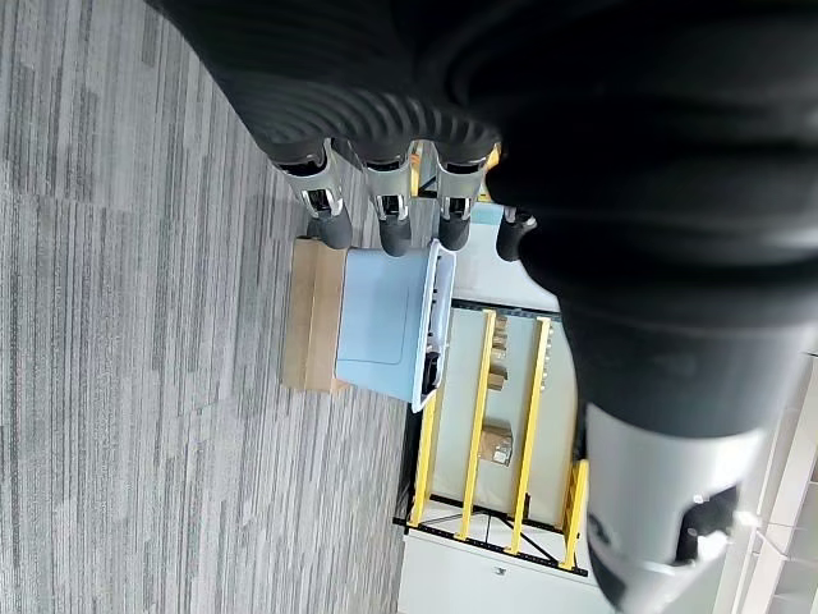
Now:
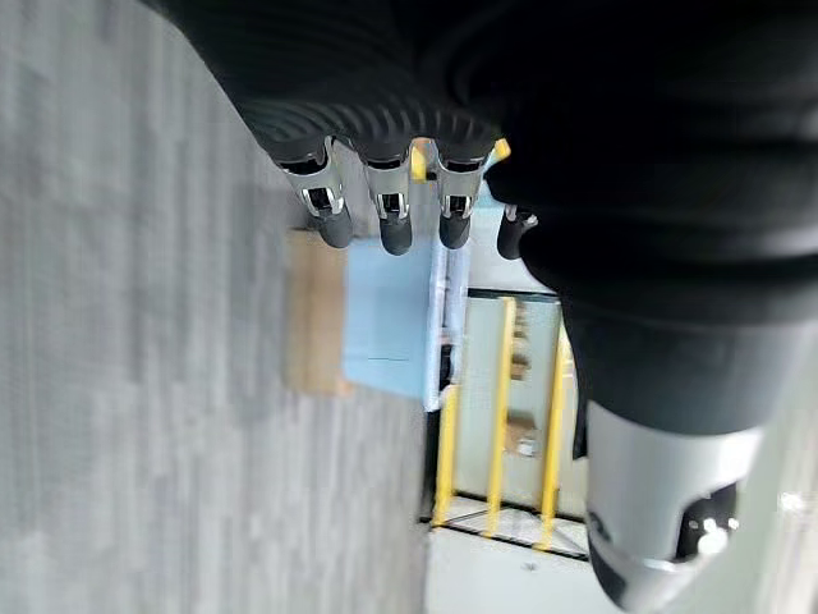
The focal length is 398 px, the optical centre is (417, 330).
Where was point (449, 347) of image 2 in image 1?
[434, 354]
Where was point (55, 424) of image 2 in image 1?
[86, 403]
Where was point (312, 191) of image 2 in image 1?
on the gripper
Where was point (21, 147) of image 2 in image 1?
[76, 159]
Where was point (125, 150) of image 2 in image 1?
[161, 163]
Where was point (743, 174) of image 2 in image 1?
on the gripper
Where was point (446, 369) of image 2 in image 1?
[431, 374]
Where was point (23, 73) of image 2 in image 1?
[82, 95]
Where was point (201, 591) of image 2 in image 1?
[196, 569]
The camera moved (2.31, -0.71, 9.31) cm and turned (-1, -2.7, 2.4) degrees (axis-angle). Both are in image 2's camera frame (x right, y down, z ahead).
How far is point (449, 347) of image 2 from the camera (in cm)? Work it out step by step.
Same point in image 1: (434, 354)
Lens distortion: small
Corrected for the turn = (434, 354) rotated by (1, 2.7, -2.4) degrees = (454, 346)
Shift in x = 454 - 449 = 5 px, too small to triangulate
Depth ≈ 122.9 cm
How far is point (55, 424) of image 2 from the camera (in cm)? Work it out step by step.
Same point in image 1: (86, 403)
Lens distortion: small
Corrected for the turn = (86, 403) rotated by (1, 2.7, -2.4) degrees = (121, 406)
Shift in x = 121 - 55 = 66 px
Pixels from centre = 121 - 417 = -296 px
Depth = (focal length · move right - pixels from centre · move ahead) / shift = (398 · 2.31 - (-296) · 9.31) / 66 = (919.38 - (-2755.76)) / 66 = 3675.14 / 66 = 55.7 cm
